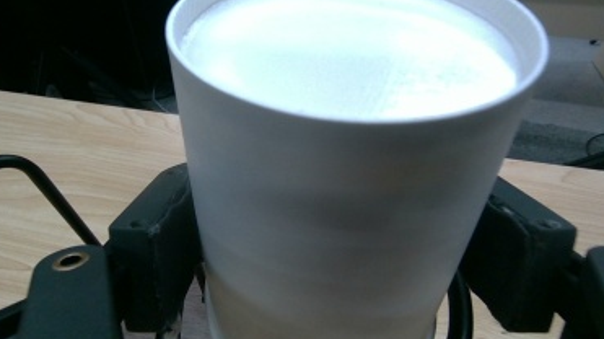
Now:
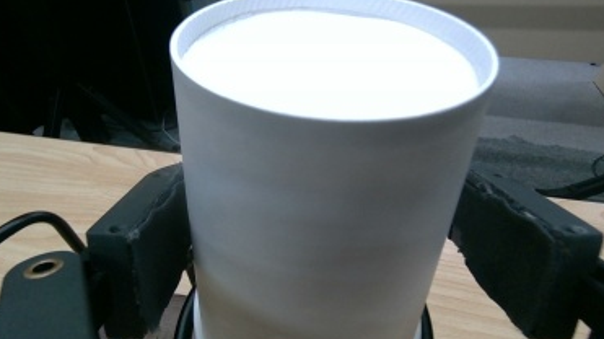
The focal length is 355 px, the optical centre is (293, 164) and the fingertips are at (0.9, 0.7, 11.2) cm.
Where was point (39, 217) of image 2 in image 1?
[9, 162]
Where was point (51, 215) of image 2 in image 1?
[23, 161]
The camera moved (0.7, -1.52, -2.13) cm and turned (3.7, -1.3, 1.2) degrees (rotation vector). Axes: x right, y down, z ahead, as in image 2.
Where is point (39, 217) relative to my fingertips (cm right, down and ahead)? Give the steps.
In image 1: (9, 162)
Lens distortion: small
Without the rotation = (9, 162) rotated by (-3.7, 1.3, -1.2) degrees = (22, 191)
Parallax in y = 191 - 217 = -26 px
Pixels from centre = 191 - 164 = 27 px
Depth = (focal length * move down - pixels from centre * move ahead) / parallax = (355 * (-1.52) - 27 * (-2.13)) / (-26) = (-539.6 - (-57.51)) / (-26) = -482.09 / (-26) = 18.5 cm
Right of the camera ~ -13.4 cm
Down from the camera ~ 2.8 cm
Offset = (right, down, depth) - fingertips = (-13.4, 2.8, 18.5) - (0.9, 0.7, 11.2) = (-14.3, 2.1, 7.3) cm
Is that point where the fingertips would close? no
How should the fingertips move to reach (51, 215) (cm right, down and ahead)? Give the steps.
In image 1: (23, 161)
Lens distortion: small
Without the rotation = (23, 161) rotated by (-3.7, 1.3, -1.2) degrees = (35, 189)
Parallax in y = 189 - 215 = -26 px
Pixels from centre = 189 - 164 = 25 px
Depth = (focal length * move down - pixels from centre * move ahead) / parallax = (355 * (-1.52) - 25 * (-2.13)) / (-26) = (-539.6 - (-53.25)) / (-26) = -486.35 / (-26) = 18.7 cm
Right of the camera ~ -12.9 cm
Down from the camera ~ 2.8 cm
Offset = (right, down, depth) - fingertips = (-12.9, 2.8, 18.7) - (0.9, 0.7, 11.2) = (-13.8, 2.1, 7.5) cm
Is that point where the fingertips would close? no
